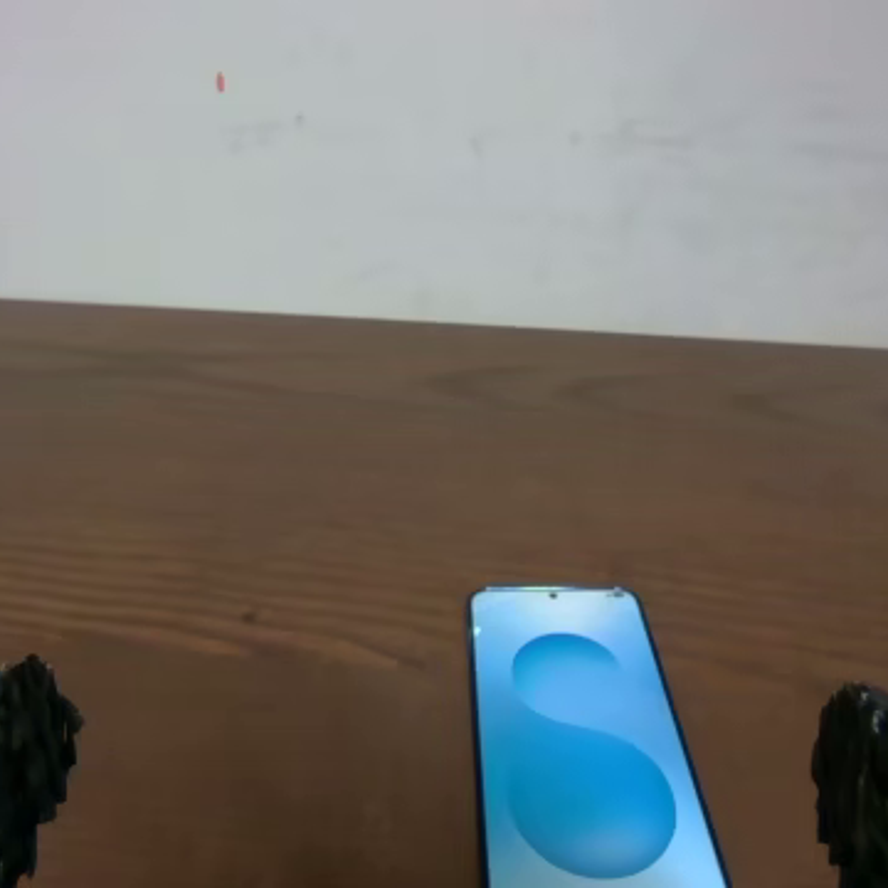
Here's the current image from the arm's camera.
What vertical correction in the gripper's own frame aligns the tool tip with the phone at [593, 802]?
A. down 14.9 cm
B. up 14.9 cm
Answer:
A. down 14.9 cm
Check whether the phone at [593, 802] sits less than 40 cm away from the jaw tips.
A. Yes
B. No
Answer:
A. Yes
